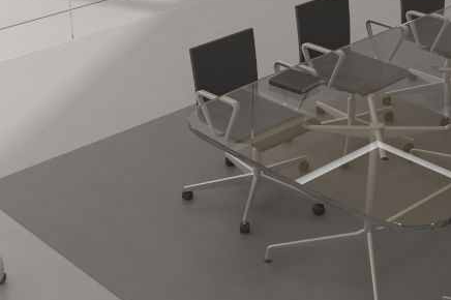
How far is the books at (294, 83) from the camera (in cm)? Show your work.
Edge pixels: (272, 75), (316, 86)
Actual size ≈ 21.1 cm
Size in the image = √((316 − 272)² + (86 − 75)²) = 45 px
Focal length ≈ 920 px
Depth = focal length × actual size / size in the image = 920 × 21.1 / 45 = 431.4 cm
